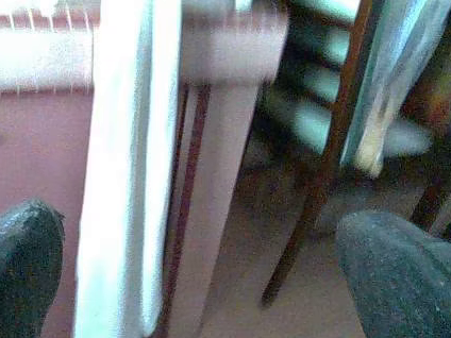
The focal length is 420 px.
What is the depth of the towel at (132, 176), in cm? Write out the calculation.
Physical size ≈ 10.8 cm
Endpoints: (86, 173), (169, 180)
Size in the image = sqrt((169 - 86)^2 + (180 - 173)^2) = 83 px
Distance = focal length * physical size / size in the image = 420 * 10.8 / 83 = 54.7 cm
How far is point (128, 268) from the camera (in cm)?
64.0
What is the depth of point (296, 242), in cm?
97.6
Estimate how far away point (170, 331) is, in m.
0.986
